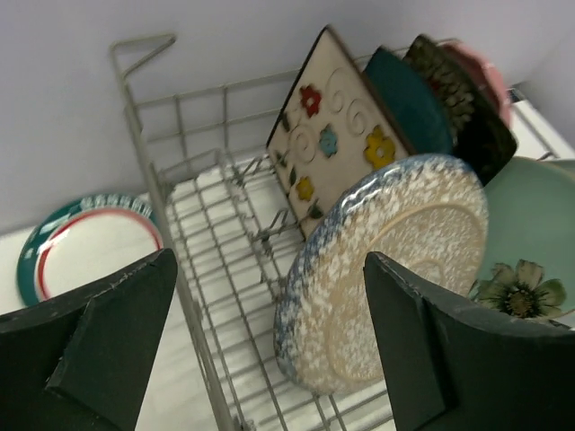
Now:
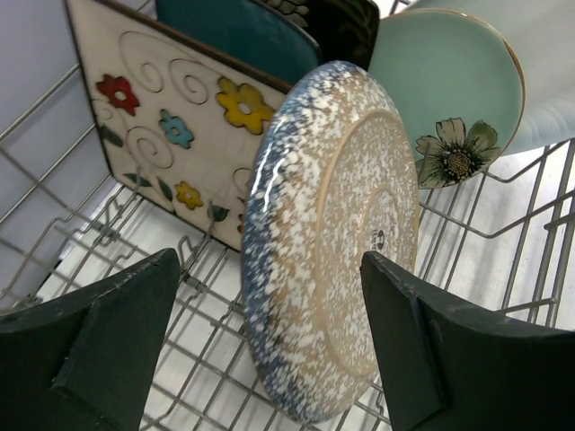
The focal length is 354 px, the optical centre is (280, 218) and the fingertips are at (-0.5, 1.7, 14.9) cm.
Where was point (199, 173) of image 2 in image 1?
[322, 178]
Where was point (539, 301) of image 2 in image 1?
out of view
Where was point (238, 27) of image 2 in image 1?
[413, 104]
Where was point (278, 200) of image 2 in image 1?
[362, 206]
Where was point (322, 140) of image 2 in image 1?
[412, 194]
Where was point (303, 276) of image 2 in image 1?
[345, 261]
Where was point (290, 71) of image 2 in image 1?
[425, 148]
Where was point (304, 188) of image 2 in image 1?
[381, 212]
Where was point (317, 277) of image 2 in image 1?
[352, 271]
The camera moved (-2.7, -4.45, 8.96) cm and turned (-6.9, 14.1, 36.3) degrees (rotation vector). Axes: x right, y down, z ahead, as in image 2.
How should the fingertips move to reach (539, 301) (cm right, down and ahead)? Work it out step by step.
Match in image 1: out of view, so can't triangulate
Depth ≈ 28.2 cm
Right of the camera ≈ 20.9 cm
Down from the camera ≈ 6.7 cm
Offset = (right, down, depth) − fingertips = (20.9, 6.7, 28.2) − (-0.5, 1.7, 14.9) = (21.4, 5.0, 13.3) cm
Between the fingers? no
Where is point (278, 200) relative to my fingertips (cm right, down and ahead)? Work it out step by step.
Match in image 1: (362, 206)
Lens distortion: small
With the camera's turn undone = (362, 206) rotated by (6.9, -14.1, -36.3) degrees = (244, 147)
Parallax in y = 147 − 200 = -53 px
Pixels from centre = 147 − 218 = -71 px
Depth = (focal length × move down − pixels from centre × move ahead) / parallax = (354 × (-4.45) − (-71) × 8.96) / (-53) = (-1575.3 − (-636.16)) / (-53) = -939.14 / (-53) = 17.7 cm
Right of the camera = (x − centre x) × depth / focal length = (278 − 280) × 17.7 / 354 = -0.1 cm
Down from the camera = (y − centre y) × depth / focal length = (200 − 218) × 17.7 / 354 = -0.9 cm
Offset = (right, down, depth) − fingertips = (-0.1, -0.9, 17.7) − (-0.5, 1.7, 14.9) = (0.4, -2.6, 2.8) cm
Between the fingers? no
